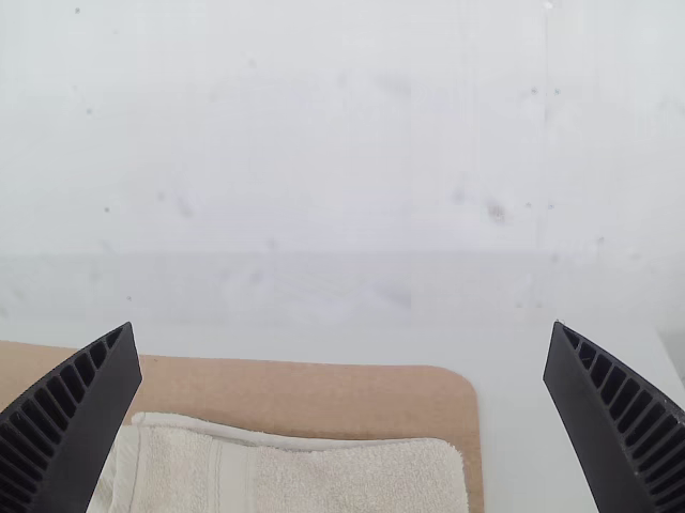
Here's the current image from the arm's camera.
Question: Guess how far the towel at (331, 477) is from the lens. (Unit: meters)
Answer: 0.354 meters.

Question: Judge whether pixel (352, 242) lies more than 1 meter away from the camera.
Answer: No.

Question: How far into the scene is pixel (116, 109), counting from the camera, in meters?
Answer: 0.697 meters.

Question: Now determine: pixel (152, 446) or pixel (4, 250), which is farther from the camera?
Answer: Pixel (4, 250).

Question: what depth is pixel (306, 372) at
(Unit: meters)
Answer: 0.453 meters.

